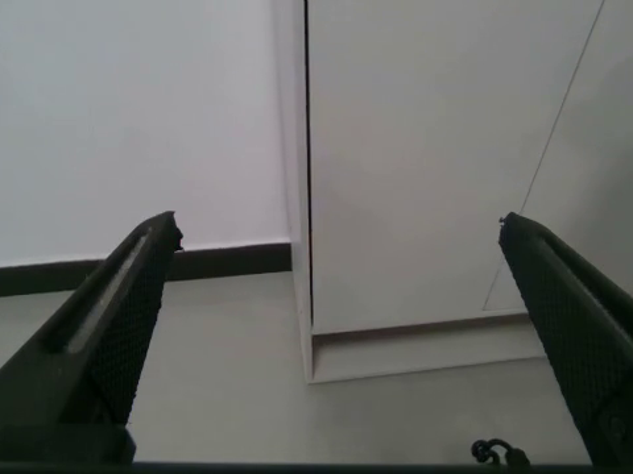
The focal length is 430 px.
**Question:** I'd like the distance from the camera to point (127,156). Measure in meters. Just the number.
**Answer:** 0.728

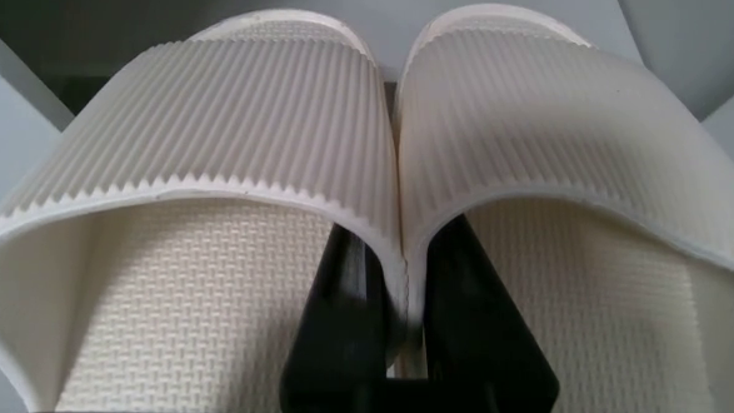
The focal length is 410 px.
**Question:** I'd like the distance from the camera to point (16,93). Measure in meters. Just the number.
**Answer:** 0.139

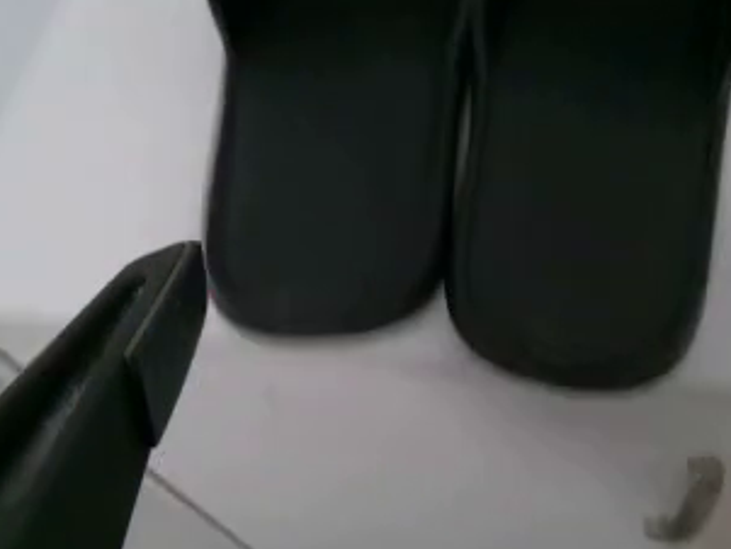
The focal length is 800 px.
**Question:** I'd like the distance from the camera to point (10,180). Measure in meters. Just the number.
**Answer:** 0.285

